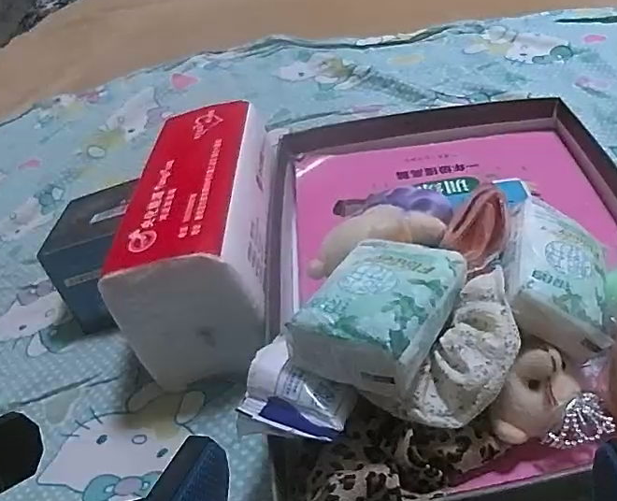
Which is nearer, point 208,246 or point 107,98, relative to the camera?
point 208,246

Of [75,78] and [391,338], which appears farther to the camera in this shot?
[75,78]

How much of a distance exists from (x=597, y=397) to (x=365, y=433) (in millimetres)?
105

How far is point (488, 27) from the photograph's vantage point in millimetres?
625

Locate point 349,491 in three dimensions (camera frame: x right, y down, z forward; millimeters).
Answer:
(14, 96, 216)

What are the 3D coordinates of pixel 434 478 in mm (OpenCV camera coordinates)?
(51, 96, 226)

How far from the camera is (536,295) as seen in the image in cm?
22.7

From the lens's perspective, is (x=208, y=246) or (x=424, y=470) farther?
(x=208, y=246)

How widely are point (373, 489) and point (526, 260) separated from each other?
0.120 m

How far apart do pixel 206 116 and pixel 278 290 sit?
0.146 meters

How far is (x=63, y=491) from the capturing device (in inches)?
11.21

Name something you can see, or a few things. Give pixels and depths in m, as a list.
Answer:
- shallow dark cardboard tray [608, 182]: 0.350 m
- green-printed tissue pack [376, 320]: 0.215 m

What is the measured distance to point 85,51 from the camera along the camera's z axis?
889 mm

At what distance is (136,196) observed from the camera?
1.095 ft

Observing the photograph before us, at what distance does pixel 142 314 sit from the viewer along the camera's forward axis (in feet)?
0.959

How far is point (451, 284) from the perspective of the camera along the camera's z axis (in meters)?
0.242

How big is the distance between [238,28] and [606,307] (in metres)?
0.687

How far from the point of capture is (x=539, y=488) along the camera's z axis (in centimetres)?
20.7
